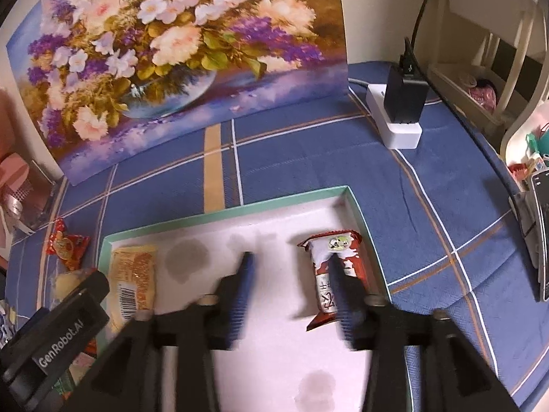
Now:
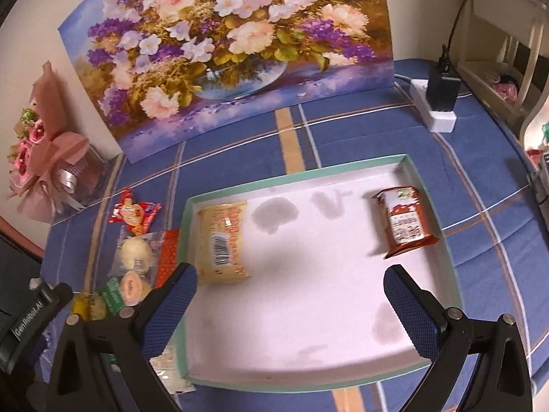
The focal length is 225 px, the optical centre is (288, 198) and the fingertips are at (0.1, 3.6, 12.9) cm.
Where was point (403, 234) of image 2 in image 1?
[333, 301]
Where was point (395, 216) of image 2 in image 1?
[323, 276]
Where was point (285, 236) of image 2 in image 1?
[196, 287]
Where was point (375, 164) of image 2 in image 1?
[307, 200]
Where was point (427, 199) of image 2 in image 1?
[371, 246]
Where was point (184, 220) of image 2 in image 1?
[101, 261]
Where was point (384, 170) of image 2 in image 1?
[320, 205]
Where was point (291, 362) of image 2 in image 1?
out of view
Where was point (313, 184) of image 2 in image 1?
[232, 223]
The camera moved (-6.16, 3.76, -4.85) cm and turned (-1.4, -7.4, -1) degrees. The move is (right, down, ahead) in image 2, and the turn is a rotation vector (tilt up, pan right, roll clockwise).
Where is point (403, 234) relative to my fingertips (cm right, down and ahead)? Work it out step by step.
Same point in image 1: (333, 301)
Lens distortion: significant, but it mostly cancels in the depth
With the camera's turn undone = (333, 301) rotated by (1.4, 7.4, 1) degrees = (362, 299)
Disparity in y = 299 - 234 = 65 px
Pixels from centre = 299 - 198 = 101 px
Depth = (focal length * move down - pixels from centre * move ahead) / disparity = (225 * 3.76 - 101 * (-4.85)) / 65 = (846 - (-489.85)) / 65 = 1335.85 / 65 = 20.6 cm
Right of the camera ~ 11.8 cm
Down from the camera ~ 3.7 cm
From the fingertips = (right, down, depth) - fingertips = (11.8, 3.7, 20.6) - (0.1, 3.6, 12.9) = (11.7, 0.1, 7.7) cm
Between the fingers? no
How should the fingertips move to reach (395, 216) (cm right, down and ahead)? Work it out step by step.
Same point in image 1: (323, 276)
Lens distortion: small
With the camera's turn undone = (323, 276) rotated by (1.4, 7.4, 1) degrees = (352, 273)
Disparity in y = 273 - 216 = 57 px
Pixels from centre = 273 - 198 = 75 px
Depth = (focal length * move down - pixels from centre * move ahead) / disparity = (225 * 3.76 - 75 * (-4.85)) / 57 = (846 - (-363.75)) / 57 = 1209.75 / 57 = 21.2 cm
Right of the camera ~ 11.0 cm
Down from the camera ~ 1.9 cm
From the fingertips = (right, down, depth) - fingertips = (11.0, 1.9, 21.2) - (0.1, 3.6, 12.9) = (10.9, -1.7, 8.3) cm
Between the fingers? no
